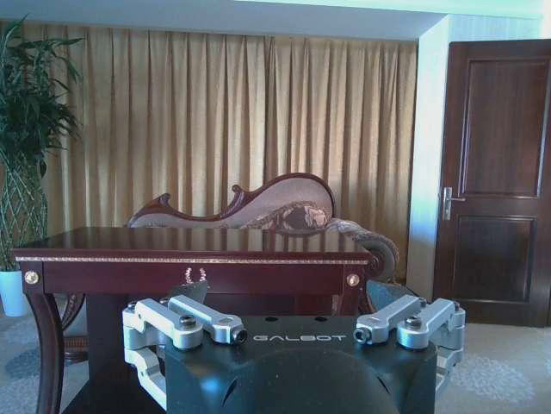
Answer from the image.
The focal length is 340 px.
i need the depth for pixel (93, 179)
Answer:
3.17 metres
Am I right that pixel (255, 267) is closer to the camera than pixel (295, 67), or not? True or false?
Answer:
true
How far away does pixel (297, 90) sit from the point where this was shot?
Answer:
3.25 metres
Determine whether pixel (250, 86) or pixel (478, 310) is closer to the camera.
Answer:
pixel (478, 310)
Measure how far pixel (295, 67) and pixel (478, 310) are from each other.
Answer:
2.58 metres
